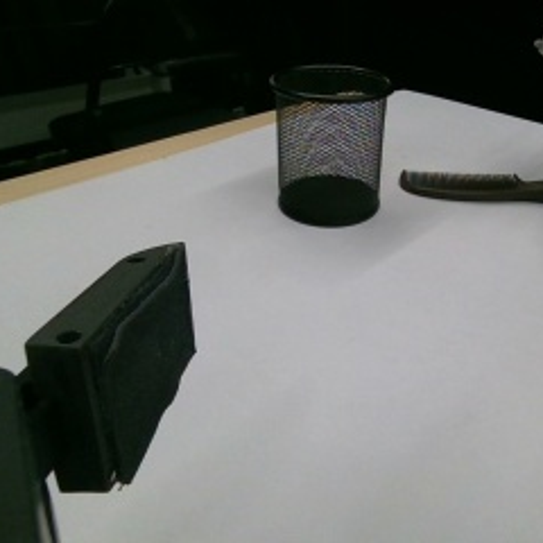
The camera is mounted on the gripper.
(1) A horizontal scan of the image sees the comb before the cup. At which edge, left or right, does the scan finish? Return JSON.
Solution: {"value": "left"}
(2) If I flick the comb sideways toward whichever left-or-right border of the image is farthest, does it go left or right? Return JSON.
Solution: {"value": "left"}
